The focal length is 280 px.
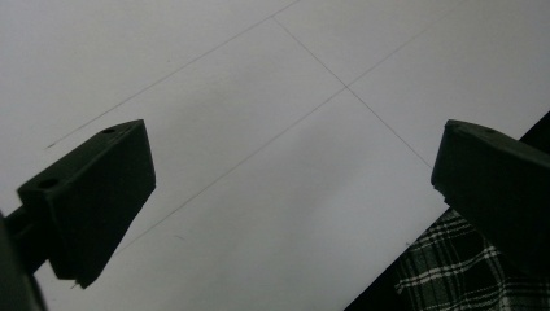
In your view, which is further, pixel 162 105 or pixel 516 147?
pixel 162 105

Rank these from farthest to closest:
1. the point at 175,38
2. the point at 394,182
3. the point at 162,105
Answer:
the point at 175,38, the point at 162,105, the point at 394,182

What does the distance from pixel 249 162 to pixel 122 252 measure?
95 millimetres

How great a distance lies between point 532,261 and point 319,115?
0.15 meters

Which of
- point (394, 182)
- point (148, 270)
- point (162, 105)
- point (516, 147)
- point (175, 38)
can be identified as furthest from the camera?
point (175, 38)

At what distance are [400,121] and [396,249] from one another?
9.0 centimetres

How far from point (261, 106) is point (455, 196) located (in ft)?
0.49

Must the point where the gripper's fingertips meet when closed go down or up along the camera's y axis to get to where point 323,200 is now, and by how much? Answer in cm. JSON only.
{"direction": "down", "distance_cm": 3.3}

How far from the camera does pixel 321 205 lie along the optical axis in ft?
0.59

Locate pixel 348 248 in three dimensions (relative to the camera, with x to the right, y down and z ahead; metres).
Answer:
(0.044, 0.056, 0.171)

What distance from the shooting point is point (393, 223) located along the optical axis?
6.95 inches

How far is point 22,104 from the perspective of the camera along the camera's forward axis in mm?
208

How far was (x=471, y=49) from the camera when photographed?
227 mm

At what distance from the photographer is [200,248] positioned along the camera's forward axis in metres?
0.17

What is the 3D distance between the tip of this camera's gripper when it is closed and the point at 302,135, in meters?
0.09

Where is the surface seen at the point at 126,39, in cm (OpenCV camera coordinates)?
(-12.3, -9.6, 23.1)

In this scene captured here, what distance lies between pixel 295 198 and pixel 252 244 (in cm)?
3.9

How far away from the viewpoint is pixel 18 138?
0.20 m

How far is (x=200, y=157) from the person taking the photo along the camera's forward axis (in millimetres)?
193

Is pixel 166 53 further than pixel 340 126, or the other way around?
pixel 166 53

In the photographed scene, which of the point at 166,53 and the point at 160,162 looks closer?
the point at 160,162

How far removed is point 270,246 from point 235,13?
19.4cm

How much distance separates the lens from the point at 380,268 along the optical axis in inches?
6.57

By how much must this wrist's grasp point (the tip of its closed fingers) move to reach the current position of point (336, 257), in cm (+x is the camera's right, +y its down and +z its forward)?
(3.2, 6.6, 6.1)

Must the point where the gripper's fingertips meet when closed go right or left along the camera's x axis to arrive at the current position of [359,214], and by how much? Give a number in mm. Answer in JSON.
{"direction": "right", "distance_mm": 49}

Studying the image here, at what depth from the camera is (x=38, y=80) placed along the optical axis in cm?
21.5

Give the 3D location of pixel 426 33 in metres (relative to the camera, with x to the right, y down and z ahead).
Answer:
(0.126, -0.103, 0.234)
